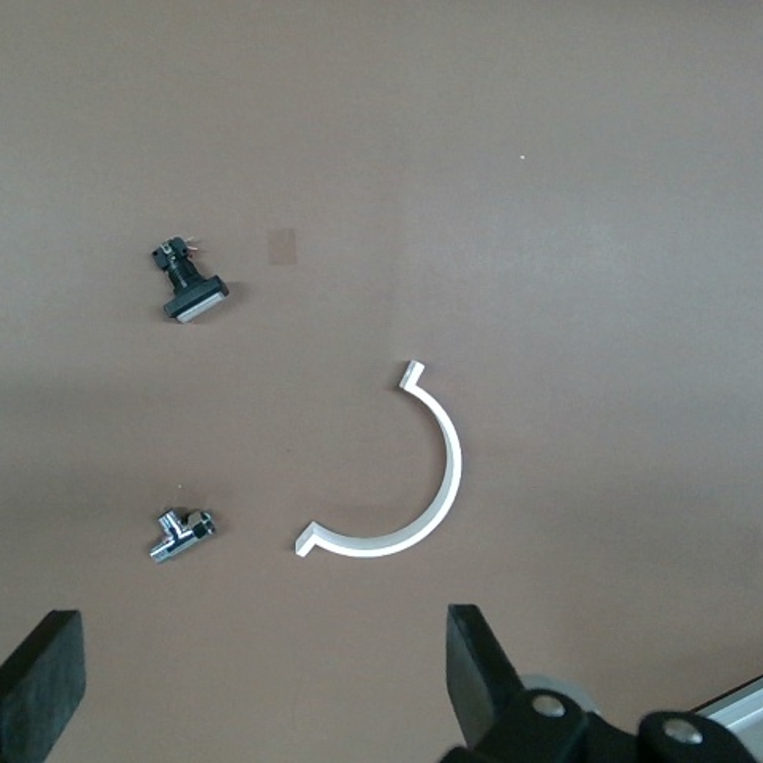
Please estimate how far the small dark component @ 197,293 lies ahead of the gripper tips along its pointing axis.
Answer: 0.333 meters
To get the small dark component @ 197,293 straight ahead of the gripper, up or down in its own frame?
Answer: Up
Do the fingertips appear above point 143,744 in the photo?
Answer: Yes
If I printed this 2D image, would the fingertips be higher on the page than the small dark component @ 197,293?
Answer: No
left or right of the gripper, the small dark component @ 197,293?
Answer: Left
